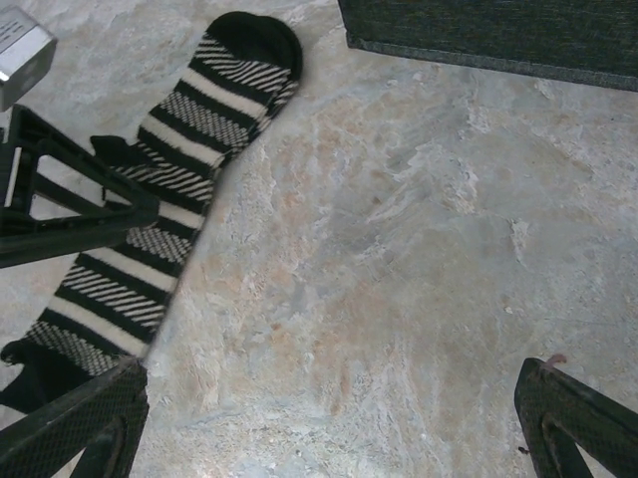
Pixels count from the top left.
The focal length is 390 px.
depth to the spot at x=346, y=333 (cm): 21
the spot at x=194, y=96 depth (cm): 28
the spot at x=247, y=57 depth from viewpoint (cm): 27
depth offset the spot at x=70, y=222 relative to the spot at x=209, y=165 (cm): -6
